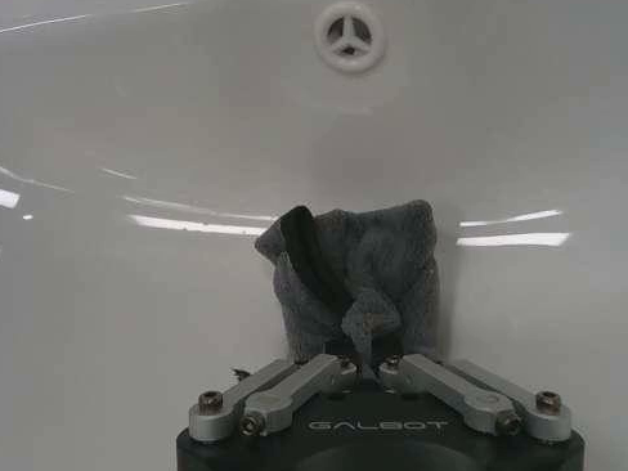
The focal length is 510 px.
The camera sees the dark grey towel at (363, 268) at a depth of 0.204 meters.
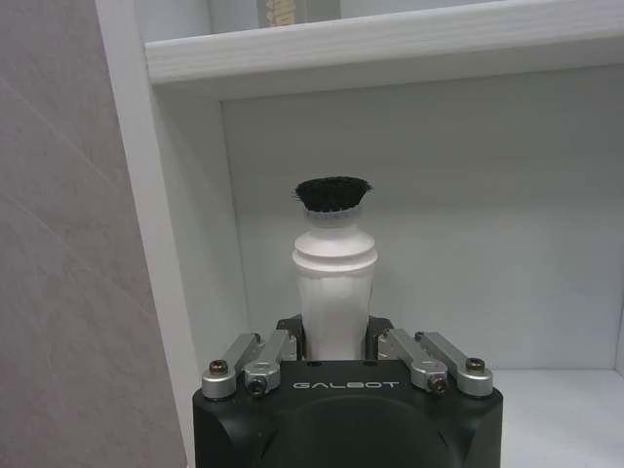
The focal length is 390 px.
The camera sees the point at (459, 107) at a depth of 0.233 meters.
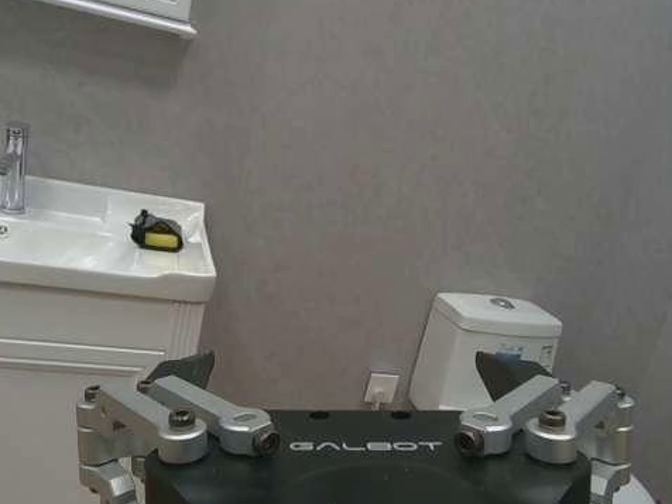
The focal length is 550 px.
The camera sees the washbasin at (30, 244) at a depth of 1.107 meters.
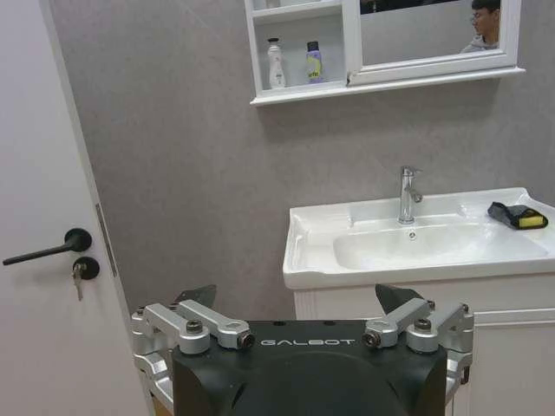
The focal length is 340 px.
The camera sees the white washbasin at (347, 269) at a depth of 0.752 meters.
